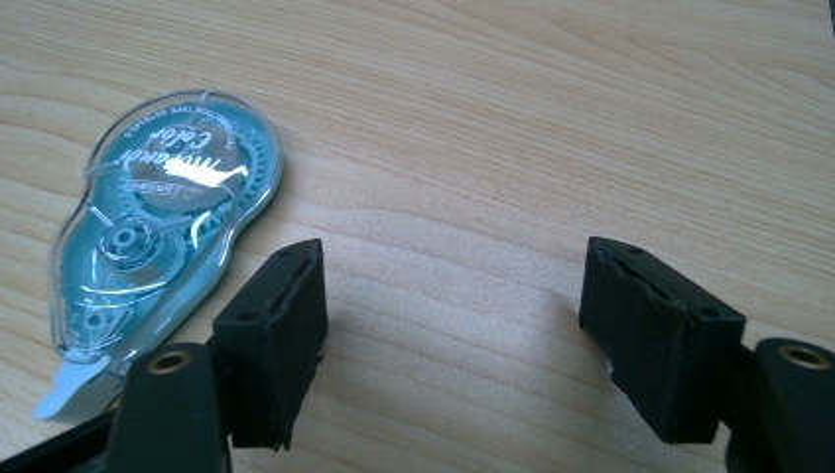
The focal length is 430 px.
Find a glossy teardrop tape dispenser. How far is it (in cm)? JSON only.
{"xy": [186, 162], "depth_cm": 11.7}
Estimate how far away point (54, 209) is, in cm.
12.5
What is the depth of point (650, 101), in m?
0.149
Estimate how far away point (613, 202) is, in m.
0.128
